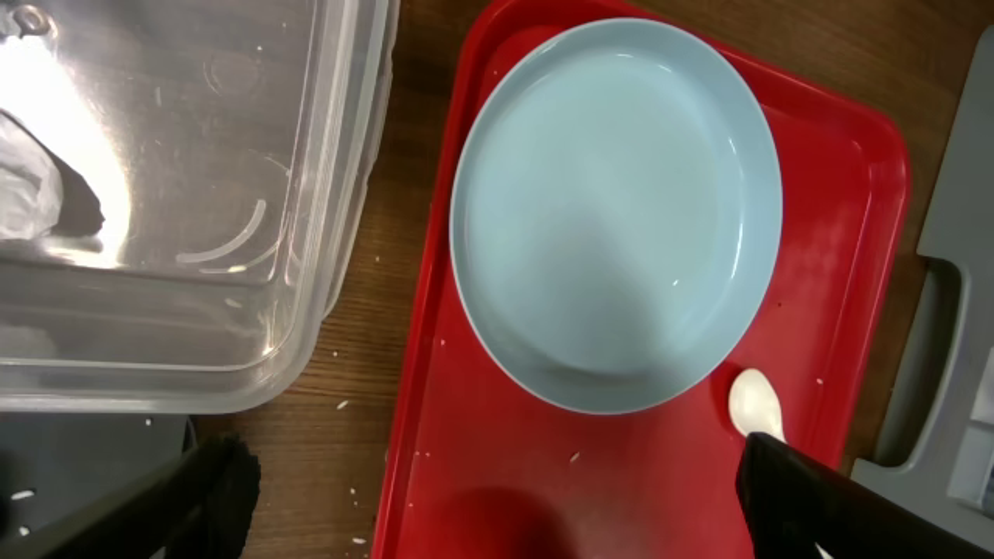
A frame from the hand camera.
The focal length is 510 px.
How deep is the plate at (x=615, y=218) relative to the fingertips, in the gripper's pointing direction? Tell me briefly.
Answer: Looks like 171 millimetres.
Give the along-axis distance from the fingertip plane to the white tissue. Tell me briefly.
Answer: Something like 98 millimetres.
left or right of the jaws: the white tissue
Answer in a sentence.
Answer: I'd say left.
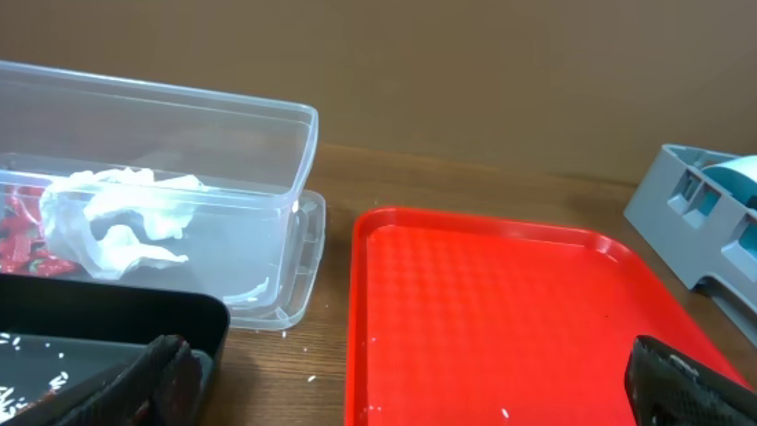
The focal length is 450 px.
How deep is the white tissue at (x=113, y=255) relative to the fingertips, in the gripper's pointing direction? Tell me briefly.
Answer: Looks like 182 millimetres.
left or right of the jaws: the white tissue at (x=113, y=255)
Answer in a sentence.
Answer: I'd say left.
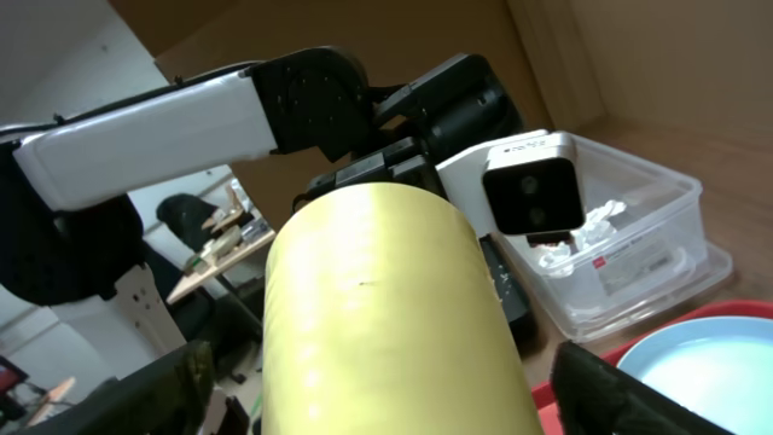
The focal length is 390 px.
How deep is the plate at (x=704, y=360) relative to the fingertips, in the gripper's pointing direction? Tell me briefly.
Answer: Looks like 190 millimetres.
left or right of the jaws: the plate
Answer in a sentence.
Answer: I'd say right.
